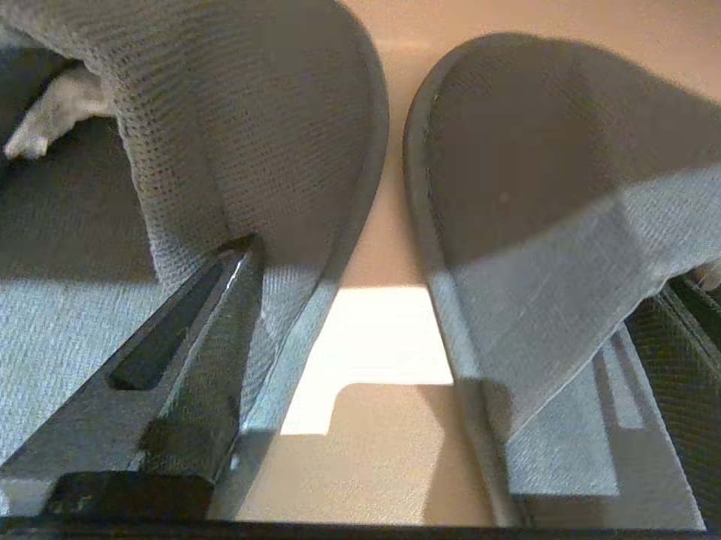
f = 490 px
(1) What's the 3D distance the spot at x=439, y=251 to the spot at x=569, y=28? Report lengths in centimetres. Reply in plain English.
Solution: roughly 23.0 cm
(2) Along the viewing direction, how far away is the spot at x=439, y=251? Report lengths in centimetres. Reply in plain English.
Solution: It's about 14.9 cm away.
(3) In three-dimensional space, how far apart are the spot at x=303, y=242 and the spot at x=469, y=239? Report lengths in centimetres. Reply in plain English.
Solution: About 4.7 cm apart.
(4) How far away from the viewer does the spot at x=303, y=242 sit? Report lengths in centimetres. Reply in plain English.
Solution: 13.4 cm, roughly.
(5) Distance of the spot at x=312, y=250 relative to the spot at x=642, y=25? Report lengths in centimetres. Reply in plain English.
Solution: Around 31.6 cm, point to point.
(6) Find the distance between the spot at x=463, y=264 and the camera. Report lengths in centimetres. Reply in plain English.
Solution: The camera is 13.9 cm from the spot at x=463, y=264.
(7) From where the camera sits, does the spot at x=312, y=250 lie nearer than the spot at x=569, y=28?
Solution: yes
